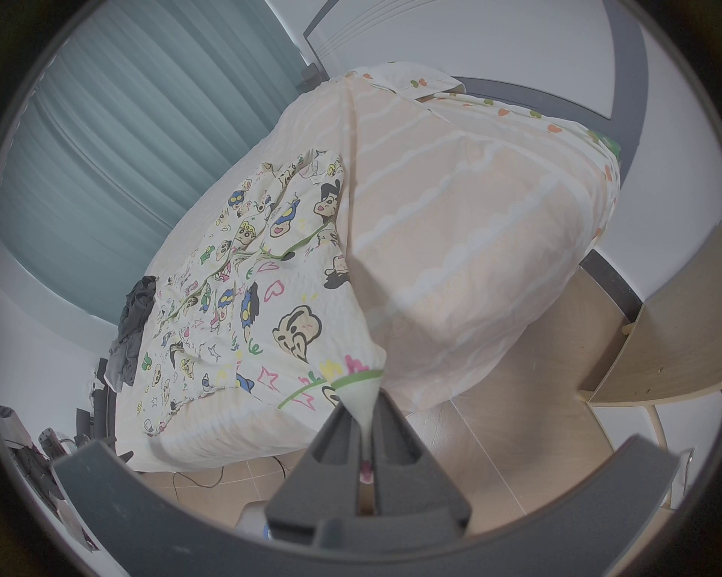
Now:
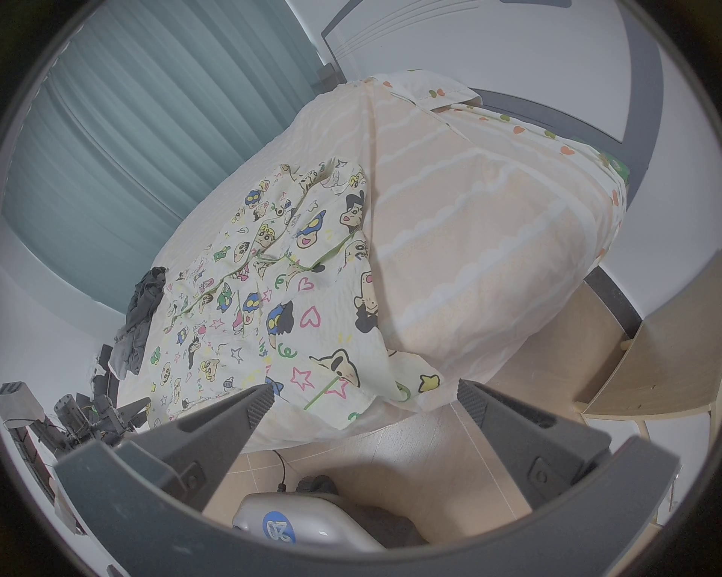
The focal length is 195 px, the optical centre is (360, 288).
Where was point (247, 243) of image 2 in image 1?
[229, 242]
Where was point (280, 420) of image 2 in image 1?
[264, 426]
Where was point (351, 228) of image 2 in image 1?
[325, 218]
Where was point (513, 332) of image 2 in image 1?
[511, 319]
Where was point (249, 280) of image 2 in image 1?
[229, 279]
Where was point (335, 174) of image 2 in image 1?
[314, 164]
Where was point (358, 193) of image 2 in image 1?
[333, 182]
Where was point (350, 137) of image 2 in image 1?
[331, 130]
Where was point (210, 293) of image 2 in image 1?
[195, 296]
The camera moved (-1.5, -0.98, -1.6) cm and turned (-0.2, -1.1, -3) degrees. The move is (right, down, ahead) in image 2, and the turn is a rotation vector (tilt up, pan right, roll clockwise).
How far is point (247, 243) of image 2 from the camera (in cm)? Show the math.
In image 1: (229, 242)
Lens distortion: too large to triangulate
Depth by eye ~ 33.6 cm
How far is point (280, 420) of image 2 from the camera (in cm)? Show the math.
In image 1: (264, 426)
Lens distortion: too large to triangulate
Depth by eye ~ 18.5 cm
